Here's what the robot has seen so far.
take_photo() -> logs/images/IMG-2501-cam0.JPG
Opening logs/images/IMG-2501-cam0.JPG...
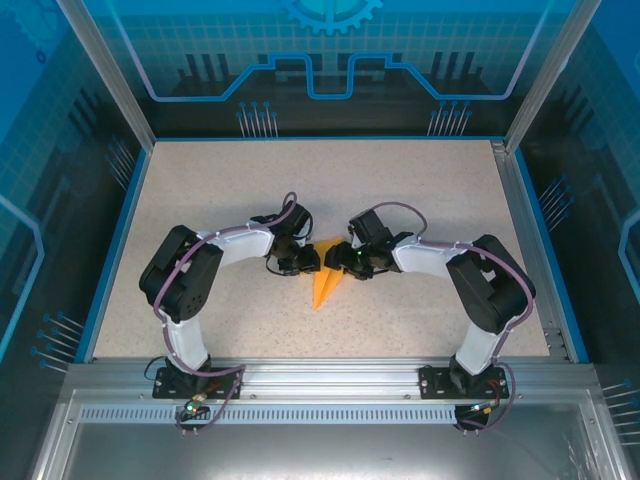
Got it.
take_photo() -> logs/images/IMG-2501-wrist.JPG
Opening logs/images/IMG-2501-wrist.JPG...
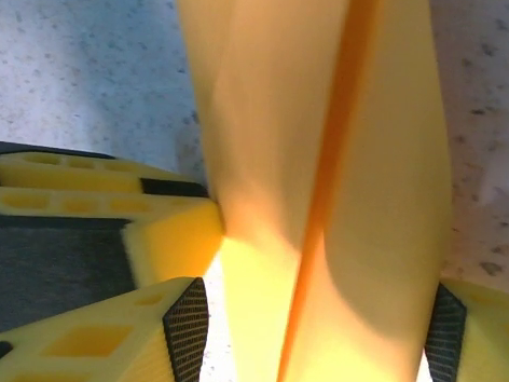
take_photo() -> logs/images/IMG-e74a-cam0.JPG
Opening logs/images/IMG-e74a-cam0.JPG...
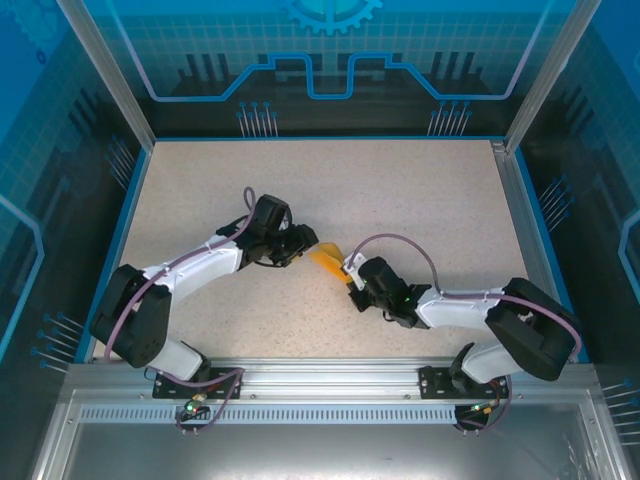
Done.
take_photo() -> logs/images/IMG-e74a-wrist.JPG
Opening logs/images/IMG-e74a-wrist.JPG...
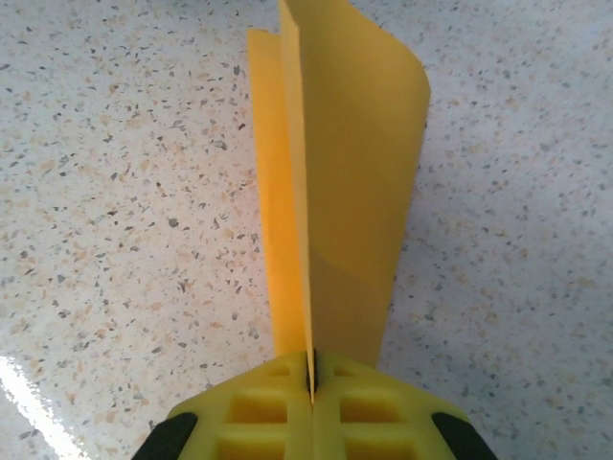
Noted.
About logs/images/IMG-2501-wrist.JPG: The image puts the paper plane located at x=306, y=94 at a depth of 97 millimeters.
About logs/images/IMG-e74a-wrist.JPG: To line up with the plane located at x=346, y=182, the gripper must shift right.
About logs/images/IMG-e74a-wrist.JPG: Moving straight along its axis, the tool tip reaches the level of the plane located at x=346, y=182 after 67 millimeters.
